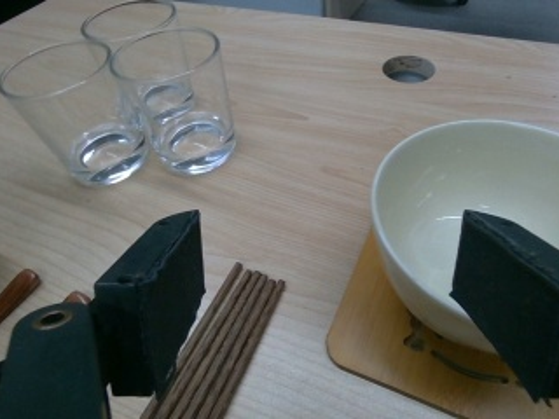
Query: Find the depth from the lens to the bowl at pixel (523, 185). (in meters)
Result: 0.203 m
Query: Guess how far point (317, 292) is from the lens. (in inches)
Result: 8.7 in
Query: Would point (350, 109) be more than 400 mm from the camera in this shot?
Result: no
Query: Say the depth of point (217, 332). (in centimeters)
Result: 21.0 cm
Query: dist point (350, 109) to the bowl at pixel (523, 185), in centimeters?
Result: 16.3 cm
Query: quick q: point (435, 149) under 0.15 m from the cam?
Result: no
